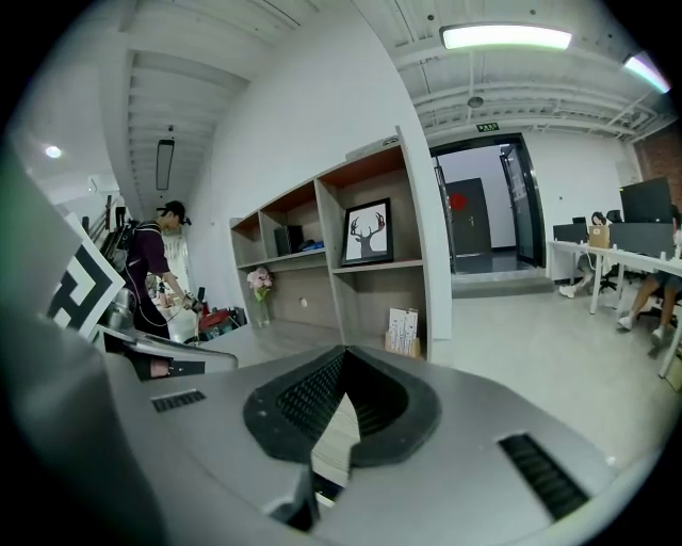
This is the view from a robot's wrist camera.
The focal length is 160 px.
measured depth of the surface at 323,417 - 3 inches
the surface at 240,133 vs the surface at 329,133 closest - the surface at 329,133
the surface at 486,268 depth value - 99 inches
estimated depth of the surface at 493,272 - 85 inches
